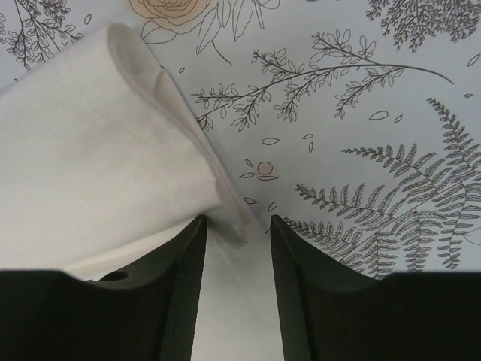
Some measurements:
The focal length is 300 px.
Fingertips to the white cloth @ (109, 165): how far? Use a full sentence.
Distance from the claw tips to the white cloth @ (109, 165) is estimated at 6.8 centimeters.
